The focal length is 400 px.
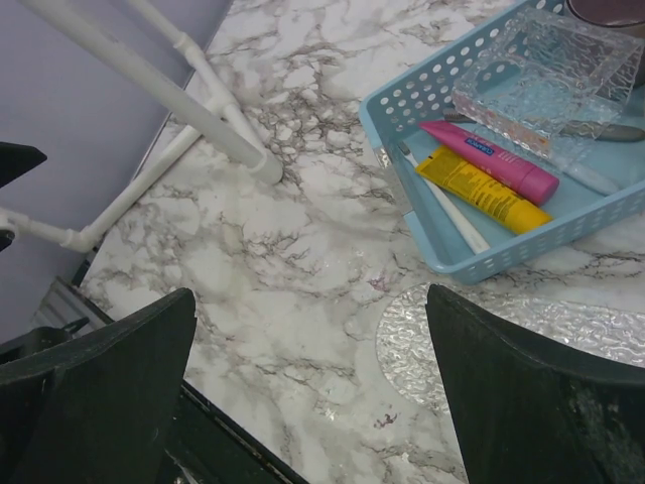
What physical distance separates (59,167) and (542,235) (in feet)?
2.449

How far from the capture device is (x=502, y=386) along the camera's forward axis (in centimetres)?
8.6

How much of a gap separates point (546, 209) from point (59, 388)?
0.390 metres

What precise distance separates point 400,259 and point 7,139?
25.19 inches

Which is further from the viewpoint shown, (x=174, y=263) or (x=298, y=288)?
(x=174, y=263)

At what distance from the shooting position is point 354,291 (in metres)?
0.433

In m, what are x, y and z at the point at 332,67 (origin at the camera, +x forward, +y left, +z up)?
(0.567, -0.009, 0.256)

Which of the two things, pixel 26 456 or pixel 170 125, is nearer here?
pixel 26 456

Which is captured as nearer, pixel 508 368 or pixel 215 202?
pixel 508 368

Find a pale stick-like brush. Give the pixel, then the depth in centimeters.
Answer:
[443, 202], 40.9 centimeters

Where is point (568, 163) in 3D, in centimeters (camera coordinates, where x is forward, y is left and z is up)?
(36.1, -22.4, 7.5)

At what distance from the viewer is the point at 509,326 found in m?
0.099

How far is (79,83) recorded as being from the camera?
2.171 ft

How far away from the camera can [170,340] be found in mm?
125

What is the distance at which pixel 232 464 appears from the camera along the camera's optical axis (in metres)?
0.435

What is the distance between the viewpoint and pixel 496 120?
33.2 cm

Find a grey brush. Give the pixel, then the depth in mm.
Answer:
(605, 132), 355 mm

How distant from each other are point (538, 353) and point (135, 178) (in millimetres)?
714

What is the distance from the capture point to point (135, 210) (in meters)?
0.683
